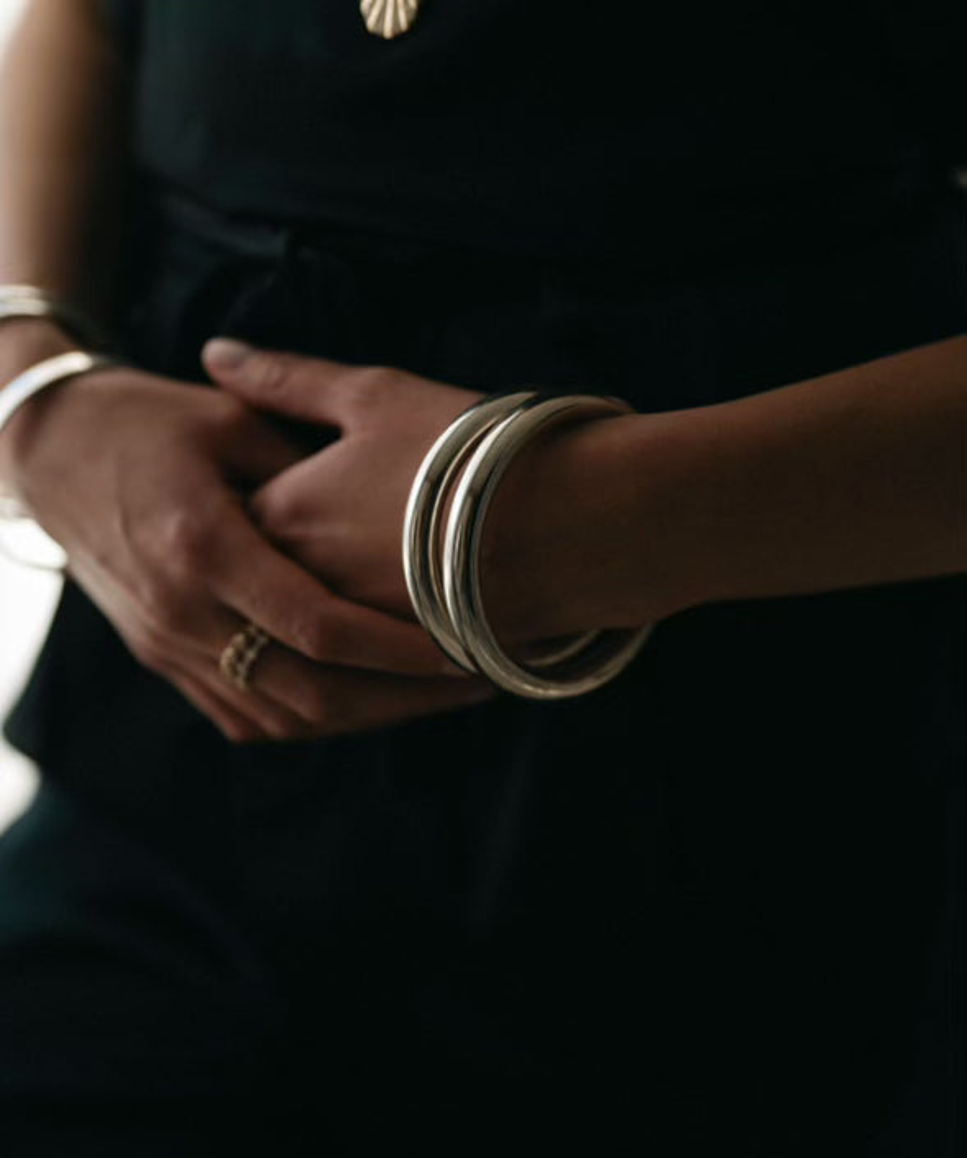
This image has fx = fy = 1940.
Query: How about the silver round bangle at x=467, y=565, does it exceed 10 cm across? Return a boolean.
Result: false
